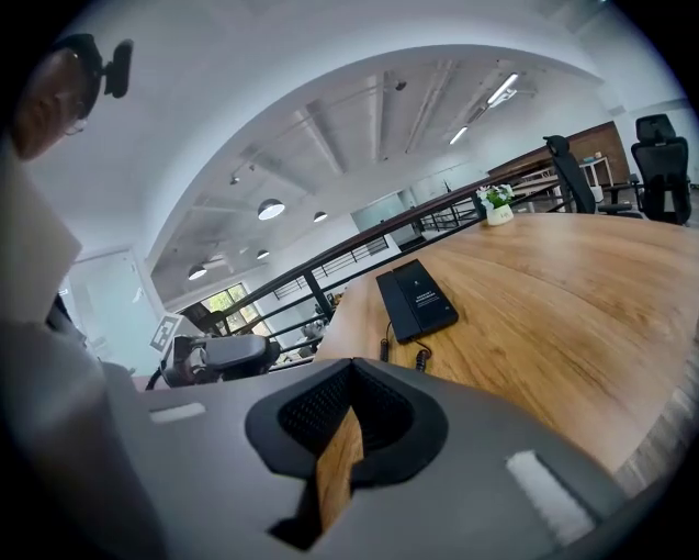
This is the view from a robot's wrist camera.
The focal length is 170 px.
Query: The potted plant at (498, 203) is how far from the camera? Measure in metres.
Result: 0.513 m
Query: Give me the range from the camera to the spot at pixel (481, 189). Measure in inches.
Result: 23.0 in
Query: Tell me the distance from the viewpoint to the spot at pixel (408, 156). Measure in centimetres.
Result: 416.8 cm
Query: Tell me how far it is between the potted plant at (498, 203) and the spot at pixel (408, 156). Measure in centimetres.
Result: 513.8 cm
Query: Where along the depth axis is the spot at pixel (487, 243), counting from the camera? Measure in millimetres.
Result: 484 mm
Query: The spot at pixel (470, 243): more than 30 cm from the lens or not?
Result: yes
